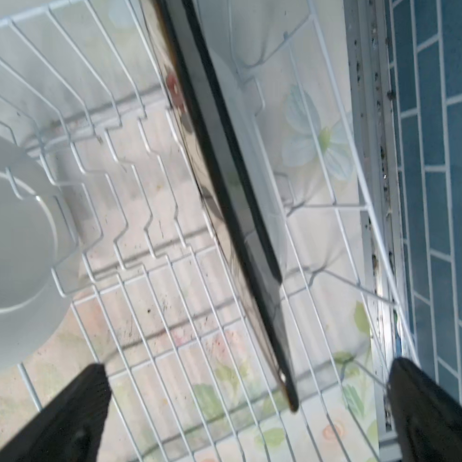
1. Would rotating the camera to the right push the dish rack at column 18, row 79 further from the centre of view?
Yes.
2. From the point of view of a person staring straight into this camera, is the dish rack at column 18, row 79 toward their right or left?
Right.
